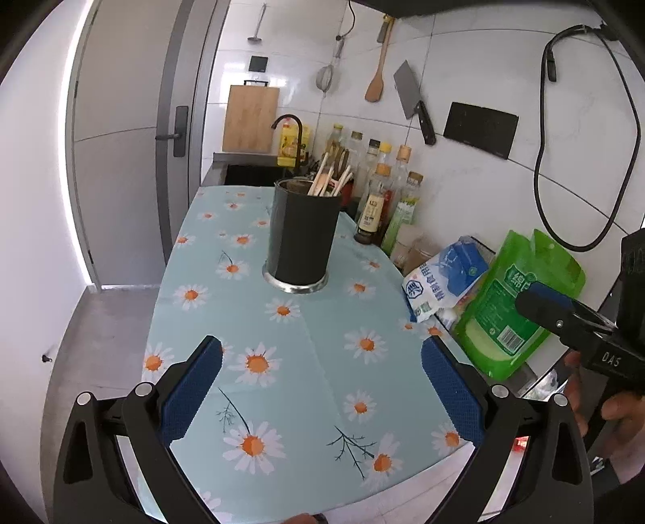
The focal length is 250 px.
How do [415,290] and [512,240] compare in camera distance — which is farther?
[415,290]

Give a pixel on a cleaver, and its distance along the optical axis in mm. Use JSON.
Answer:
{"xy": [411, 97], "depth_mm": 503}

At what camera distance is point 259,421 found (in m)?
0.222

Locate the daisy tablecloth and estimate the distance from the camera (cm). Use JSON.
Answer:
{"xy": [306, 363], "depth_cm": 30.1}

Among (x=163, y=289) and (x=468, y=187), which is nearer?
(x=163, y=289)

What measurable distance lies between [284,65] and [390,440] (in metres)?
1.436

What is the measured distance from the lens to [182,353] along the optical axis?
0.265m

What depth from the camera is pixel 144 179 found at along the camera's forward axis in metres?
1.051

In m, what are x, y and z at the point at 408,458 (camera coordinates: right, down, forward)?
(0.094, 0.208, 0.206)

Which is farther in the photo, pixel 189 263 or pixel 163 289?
pixel 189 263

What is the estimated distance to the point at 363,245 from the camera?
1.991ft

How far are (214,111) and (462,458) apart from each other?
147.9cm

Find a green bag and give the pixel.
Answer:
(516, 315)

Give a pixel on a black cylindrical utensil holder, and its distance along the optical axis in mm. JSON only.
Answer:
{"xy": [300, 238], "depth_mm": 366}

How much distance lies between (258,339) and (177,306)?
0.137 m

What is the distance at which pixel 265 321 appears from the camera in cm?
34.5

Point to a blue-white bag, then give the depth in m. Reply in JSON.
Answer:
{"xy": [444, 278], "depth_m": 0.416}

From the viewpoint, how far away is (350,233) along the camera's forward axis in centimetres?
64.9

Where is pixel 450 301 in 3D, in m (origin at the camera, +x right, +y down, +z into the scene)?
(0.221, 0.056, 0.397)

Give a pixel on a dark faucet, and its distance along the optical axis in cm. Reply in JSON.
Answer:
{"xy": [299, 141], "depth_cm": 107.8}

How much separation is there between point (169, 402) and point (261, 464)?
19.0 cm

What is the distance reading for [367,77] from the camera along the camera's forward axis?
0.700 metres

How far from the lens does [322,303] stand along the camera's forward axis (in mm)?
403
